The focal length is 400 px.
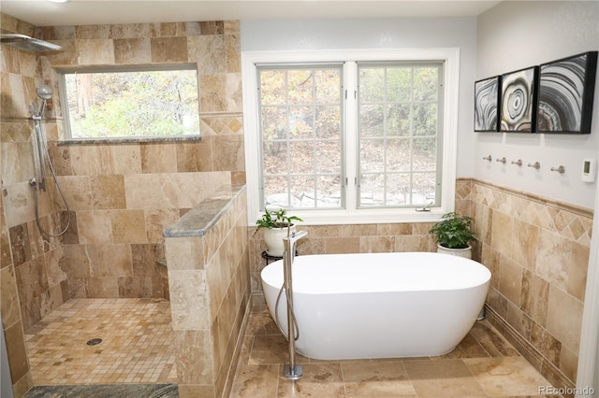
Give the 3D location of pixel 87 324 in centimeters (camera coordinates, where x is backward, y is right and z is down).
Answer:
(-331, -174, 104)

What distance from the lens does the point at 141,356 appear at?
281cm

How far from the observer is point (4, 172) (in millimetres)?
3045

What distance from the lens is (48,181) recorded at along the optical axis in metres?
3.57

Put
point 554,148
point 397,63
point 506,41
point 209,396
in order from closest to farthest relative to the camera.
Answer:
point 209,396 → point 554,148 → point 506,41 → point 397,63

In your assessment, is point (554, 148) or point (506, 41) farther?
point (506, 41)

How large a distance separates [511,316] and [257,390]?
1887mm

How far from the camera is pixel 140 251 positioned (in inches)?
147

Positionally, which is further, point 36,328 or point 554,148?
point 36,328

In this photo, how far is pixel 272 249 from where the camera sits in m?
3.37

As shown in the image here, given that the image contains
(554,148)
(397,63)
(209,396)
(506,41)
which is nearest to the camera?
(209,396)

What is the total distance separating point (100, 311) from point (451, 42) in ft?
12.5

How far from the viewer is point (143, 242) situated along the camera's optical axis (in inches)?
146

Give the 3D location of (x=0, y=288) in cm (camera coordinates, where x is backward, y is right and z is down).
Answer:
(-218, -162, 48)

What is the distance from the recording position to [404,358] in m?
2.75

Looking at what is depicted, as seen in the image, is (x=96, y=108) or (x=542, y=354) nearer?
(x=542, y=354)

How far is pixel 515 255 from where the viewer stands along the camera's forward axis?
2859 mm

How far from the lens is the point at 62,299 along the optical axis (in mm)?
3691

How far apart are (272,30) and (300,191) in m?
1.39

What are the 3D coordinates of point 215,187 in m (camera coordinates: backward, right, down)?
(-3.56, -0.74, -0.10)

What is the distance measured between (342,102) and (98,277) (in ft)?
9.08

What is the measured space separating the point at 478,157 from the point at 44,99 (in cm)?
365

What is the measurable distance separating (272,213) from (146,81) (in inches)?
63.9
